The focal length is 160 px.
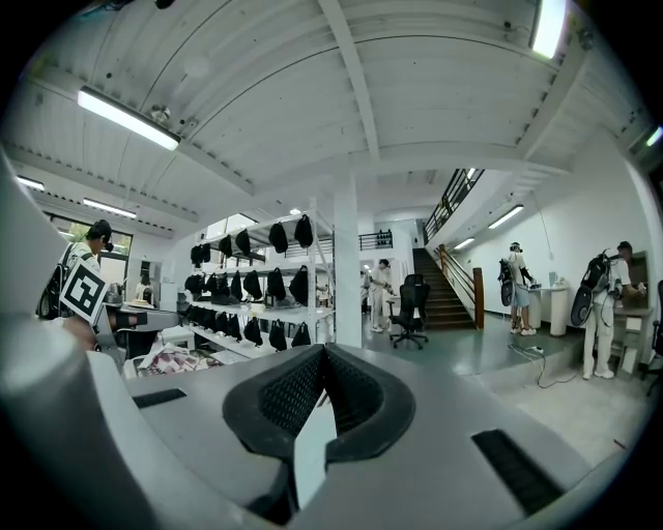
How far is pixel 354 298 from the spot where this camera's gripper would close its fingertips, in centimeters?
144.2

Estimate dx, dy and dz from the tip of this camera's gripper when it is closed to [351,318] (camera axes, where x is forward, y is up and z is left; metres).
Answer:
(1.372, -0.444, -0.226)

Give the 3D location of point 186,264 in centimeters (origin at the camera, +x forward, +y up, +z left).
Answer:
(377.4, 8.6, 427.6)

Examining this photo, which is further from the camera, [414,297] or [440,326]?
[440,326]

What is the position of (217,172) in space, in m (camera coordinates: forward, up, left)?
(1.566, 1.210, 1.426)

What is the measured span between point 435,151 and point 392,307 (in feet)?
7.40

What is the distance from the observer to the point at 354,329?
1459 millimetres

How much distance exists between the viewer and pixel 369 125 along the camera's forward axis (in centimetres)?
114.4

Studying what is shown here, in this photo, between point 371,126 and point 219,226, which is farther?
point 219,226

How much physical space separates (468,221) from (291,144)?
3882 mm

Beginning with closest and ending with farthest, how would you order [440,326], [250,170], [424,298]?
[250,170] → [424,298] → [440,326]

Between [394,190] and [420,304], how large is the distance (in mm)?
5520

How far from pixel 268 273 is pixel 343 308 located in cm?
77.4

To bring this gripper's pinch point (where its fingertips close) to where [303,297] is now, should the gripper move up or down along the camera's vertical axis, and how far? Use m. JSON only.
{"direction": "down", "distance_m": 0.168}

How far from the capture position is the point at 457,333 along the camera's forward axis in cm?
233.6

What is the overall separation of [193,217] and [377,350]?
4412mm

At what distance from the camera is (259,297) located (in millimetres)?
1301

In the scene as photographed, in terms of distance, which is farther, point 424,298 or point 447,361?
point 424,298

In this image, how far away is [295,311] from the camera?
4.874 feet

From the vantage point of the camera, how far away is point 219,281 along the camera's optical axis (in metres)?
1.52

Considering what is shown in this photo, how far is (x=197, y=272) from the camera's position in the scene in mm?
1727

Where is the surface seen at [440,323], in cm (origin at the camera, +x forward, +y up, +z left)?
(285.0, -120.7, -239.3)

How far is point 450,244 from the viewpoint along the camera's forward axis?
169.79 inches

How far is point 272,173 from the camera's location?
1.99 m

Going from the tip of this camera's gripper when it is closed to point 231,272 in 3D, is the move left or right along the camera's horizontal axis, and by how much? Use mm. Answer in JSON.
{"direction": "left", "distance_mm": 986}

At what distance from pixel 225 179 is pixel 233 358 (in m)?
2.60

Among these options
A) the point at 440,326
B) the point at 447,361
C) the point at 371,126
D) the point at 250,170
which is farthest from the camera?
the point at 440,326
